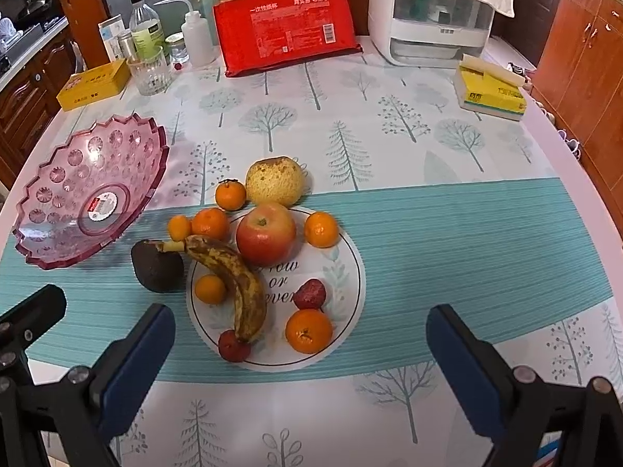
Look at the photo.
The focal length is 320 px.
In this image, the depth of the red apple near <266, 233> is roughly 32.5cm.
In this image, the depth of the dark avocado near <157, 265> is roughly 31.0cm.
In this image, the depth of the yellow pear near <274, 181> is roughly 36.7cm.
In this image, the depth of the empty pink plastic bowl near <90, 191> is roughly 44.1cm.
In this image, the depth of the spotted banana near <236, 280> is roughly 32.2cm.
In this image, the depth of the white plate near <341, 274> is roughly 35.4cm.
